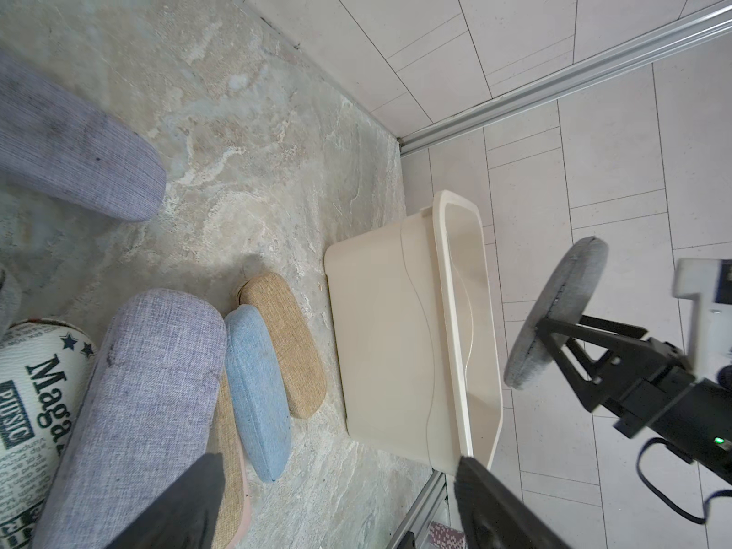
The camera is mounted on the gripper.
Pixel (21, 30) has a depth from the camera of 184 mm.
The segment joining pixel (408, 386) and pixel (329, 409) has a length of 119 mm.
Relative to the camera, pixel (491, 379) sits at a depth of 509 mm.
